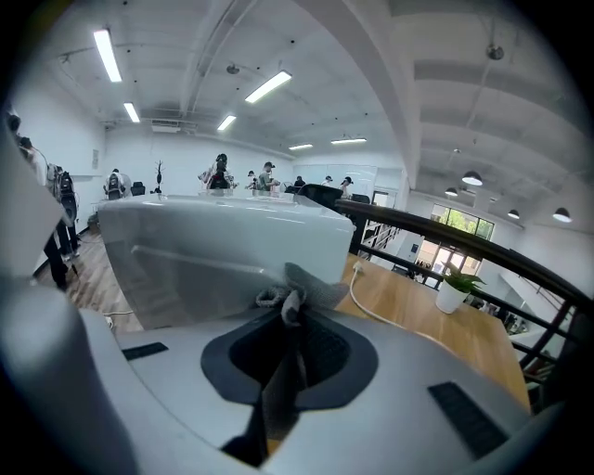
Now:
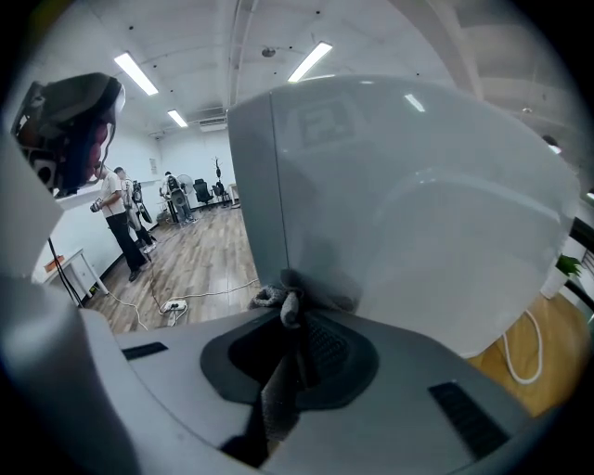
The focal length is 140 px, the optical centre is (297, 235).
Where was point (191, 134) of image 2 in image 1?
[141, 132]
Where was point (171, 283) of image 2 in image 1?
[97, 297]
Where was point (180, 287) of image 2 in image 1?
[106, 302]
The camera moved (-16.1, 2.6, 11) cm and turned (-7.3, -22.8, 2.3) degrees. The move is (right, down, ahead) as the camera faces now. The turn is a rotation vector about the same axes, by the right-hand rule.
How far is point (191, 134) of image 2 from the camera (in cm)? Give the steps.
Match in image 1: (141, 132)
Lens distortion: too large to triangulate
Depth by eye ~ 365.2 cm
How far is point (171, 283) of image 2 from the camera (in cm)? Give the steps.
Match in image 1: (97, 297)
Lens distortion: too large to triangulate
Depth by eye ~ 132.6 cm
